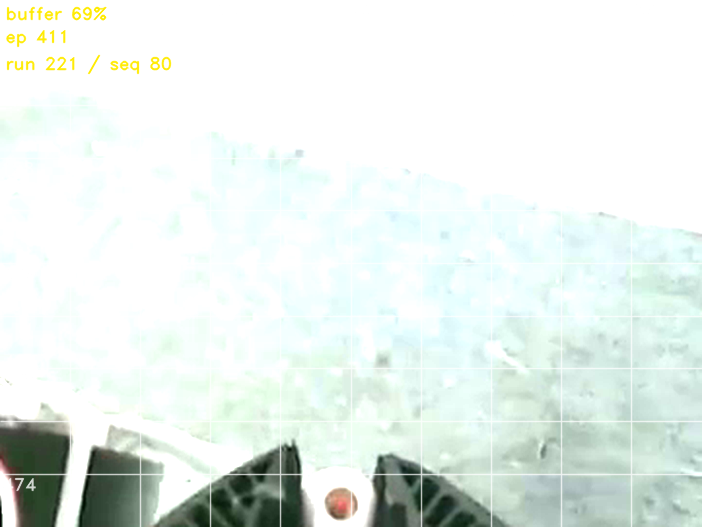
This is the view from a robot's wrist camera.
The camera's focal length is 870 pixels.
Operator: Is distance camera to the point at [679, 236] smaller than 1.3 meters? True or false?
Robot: true
